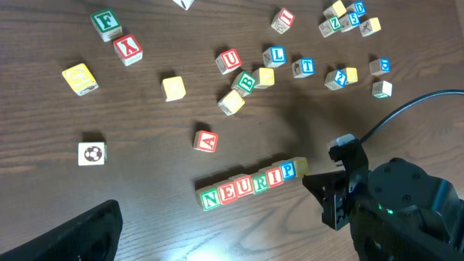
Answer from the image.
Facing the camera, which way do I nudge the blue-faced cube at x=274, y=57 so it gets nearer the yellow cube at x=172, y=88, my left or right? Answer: right
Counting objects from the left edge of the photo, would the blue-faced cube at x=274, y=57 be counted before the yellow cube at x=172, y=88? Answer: no
